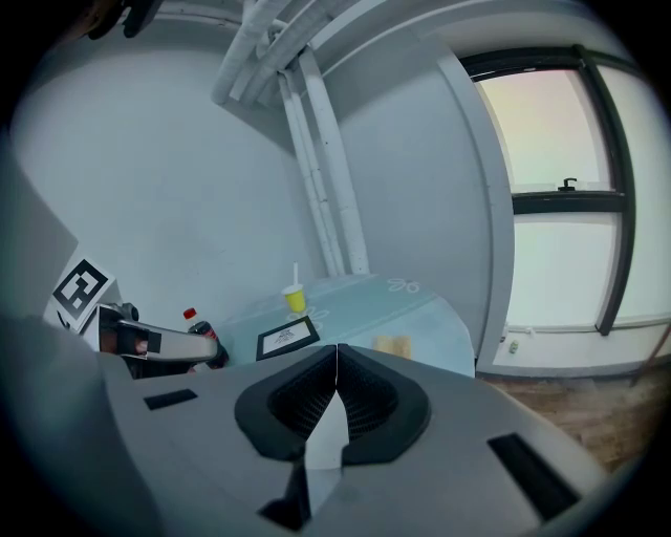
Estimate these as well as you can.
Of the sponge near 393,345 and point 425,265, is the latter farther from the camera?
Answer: yes
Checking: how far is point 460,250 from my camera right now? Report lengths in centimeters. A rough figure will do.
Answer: Roughly 59 centimeters from the viewpoint.
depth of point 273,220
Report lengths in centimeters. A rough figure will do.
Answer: Roughly 91 centimeters from the viewpoint.
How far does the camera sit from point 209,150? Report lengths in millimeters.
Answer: Somewhere near 605 millimeters.
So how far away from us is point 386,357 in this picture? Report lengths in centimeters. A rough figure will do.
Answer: Its depth is about 9 centimeters.
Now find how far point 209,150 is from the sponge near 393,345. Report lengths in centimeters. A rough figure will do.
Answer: The distance is about 118 centimeters.
